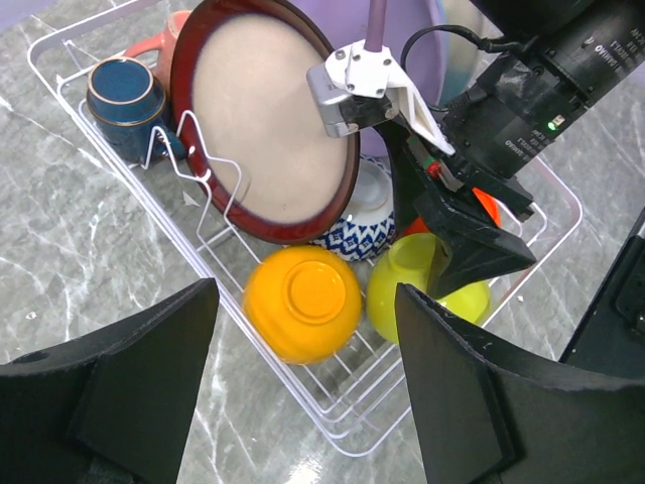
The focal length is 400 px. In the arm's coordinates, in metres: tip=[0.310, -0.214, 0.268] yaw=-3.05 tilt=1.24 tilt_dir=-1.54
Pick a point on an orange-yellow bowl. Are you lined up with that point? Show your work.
Orange-yellow bowl: pixel (303, 292)
Spot straight below the gripper: (274, 343)
Offset right in the image ≈ 0.020 m
Offset up in the image ≈ 0.038 m
Image right, in the arm's axes = (cos(yaw), sin(yaw)) = (cos(-3.05), sin(-3.05)) = (-0.996, -0.091)
Image up, in the arm's axes = (-sin(yaw), cos(yaw)) = (0.091, -0.996)
Move = offset right × image right + offset up × image up = 0.020 × (-0.996, -0.091) + 0.038 × (0.091, -0.996) = (-0.016, -0.040) m
Goal = tip + move = (0.310, -0.214) + (-0.016, -0.040) = (0.294, -0.254) m
Length of the move = √((-0.016)² + (-0.040)²) = 0.043 m
Lined up (within 0.02 m)? 0.043 ≥ 0.02, so no
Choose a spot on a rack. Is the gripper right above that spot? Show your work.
Rack: pixel (353, 395)
Spot straight below the gripper: (274, 343)
Offset right in the image ≈ 0.083 m
Offset up in the image ≈ -0.041 m
Image right, in the arm's axes = (cos(yaw), sin(yaw)) = (cos(-3.05), sin(-3.05)) = (-0.996, -0.091)
Image up, in the arm's axes = (-sin(yaw), cos(yaw)) = (0.091, -0.996)
Move = offset right × image right + offset up × image up = 0.083 × (-0.996, -0.091) + (-0.041) × (0.091, -0.996) = (-0.086, 0.033) m
Goal = tip + move = (0.310, -0.214) + (-0.086, 0.033) = (0.224, -0.181) m
Length of the move = √((-0.086)² + 0.033²) = 0.092 m
Lined up (within 0.02 m)? 0.092 ≥ 0.02, so no
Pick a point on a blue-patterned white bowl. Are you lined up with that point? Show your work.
Blue-patterned white bowl: pixel (361, 234)
Spot straight below the gripper: (274, 343)
Offset right in the image ≈ 0.075 m
Offset up in the image ≈ 0.102 m
Image right, in the arm's axes = (cos(yaw), sin(yaw)) = (cos(-3.05), sin(-3.05)) = (-0.996, -0.091)
Image up, in the arm's axes = (-sin(yaw), cos(yaw)) = (0.091, -0.996)
Move = offset right × image right + offset up × image up = 0.075 × (-0.996, -0.091) + 0.102 × (0.091, -0.996) = (-0.065, -0.108) m
Goal = tip + move = (0.310, -0.214) + (-0.065, -0.108) = (0.245, -0.322) m
Length of the move = √((-0.065)² + (-0.108)²) = 0.126 m
Lined up (within 0.02 m)? 0.126 ≥ 0.02, so no
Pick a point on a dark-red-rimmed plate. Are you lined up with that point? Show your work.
Dark-red-rimmed plate: pixel (245, 52)
Spot straight below the gripper: (274, 343)
Offset right in the image ≈ -0.041 m
Offset up in the image ≈ 0.210 m
Image right, in the arm's axes = (cos(yaw), sin(yaw)) = (cos(-3.05), sin(-3.05)) = (-0.996, -0.091)
Image up, in the arm's axes = (-sin(yaw), cos(yaw)) = (0.091, -0.996)
Move = offset right × image right + offset up × image up = -0.041 × (-0.996, -0.091) + 0.210 × (0.091, -0.996) = (0.060, -0.205) m
Goal = tip + move = (0.310, -0.214) + (0.060, -0.205) = (0.370, -0.419) m
Length of the move = √(0.060² + (-0.205)²) = 0.214 m
Lined up (within 0.02 m)? 0.214 ≥ 0.02, so no
